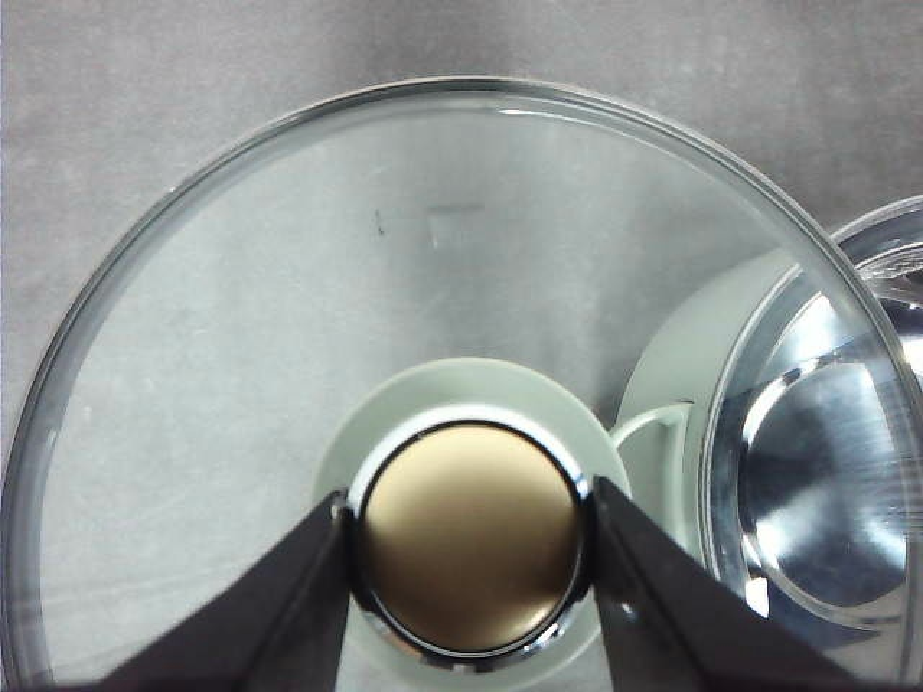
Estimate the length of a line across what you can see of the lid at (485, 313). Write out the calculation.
Actual span ≈ 21.0 cm
Edge pixels: (15, 443), (813, 223)
Span in the image = sqrt((813 - 15)^2 + (443 - 223)^2) = 828 px
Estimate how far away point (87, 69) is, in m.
0.392
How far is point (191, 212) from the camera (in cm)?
16.9
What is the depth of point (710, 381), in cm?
24.1
